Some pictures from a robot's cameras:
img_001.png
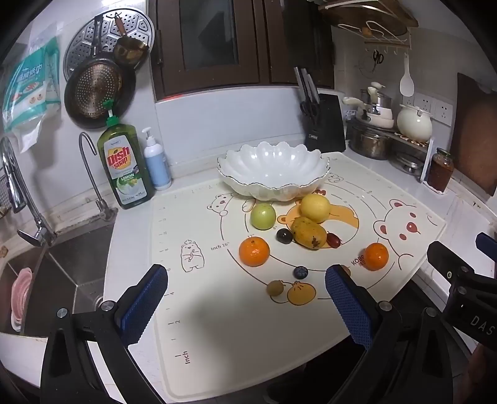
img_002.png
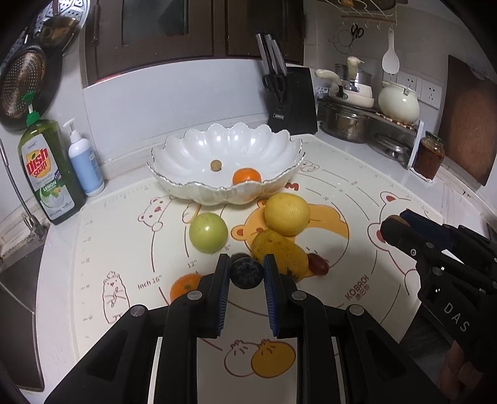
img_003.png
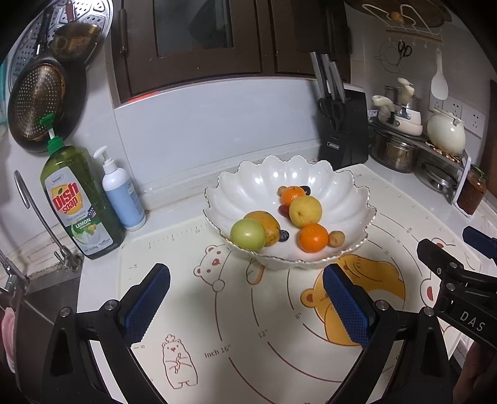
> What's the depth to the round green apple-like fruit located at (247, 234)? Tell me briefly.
Approximately 24.0 centimetres.
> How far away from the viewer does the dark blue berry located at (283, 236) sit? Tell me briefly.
Around 29.5 centimetres.
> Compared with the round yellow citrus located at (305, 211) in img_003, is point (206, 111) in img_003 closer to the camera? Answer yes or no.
no
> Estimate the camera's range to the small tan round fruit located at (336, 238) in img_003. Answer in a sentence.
It's about 25.5 centimetres away.
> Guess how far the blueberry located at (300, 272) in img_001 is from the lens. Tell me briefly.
Somewhere near 26.0 centimetres.
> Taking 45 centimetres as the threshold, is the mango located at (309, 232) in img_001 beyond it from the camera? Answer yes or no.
no
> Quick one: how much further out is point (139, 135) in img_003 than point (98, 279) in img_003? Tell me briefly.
About 6.6 centimetres.
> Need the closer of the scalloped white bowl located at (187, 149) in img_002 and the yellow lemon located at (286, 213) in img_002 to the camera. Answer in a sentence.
That's the yellow lemon.
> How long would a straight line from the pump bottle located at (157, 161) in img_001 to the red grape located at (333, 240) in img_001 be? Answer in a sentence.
It comes to 46.4 centimetres.
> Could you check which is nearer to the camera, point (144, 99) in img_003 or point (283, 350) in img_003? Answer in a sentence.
Point (283, 350) in img_003 is nearer the lens.
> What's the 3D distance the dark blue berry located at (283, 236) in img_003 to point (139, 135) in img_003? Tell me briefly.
Around 34.2 centimetres.
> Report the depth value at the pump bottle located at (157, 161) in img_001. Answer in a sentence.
It's roughly 46.9 centimetres from the lens.
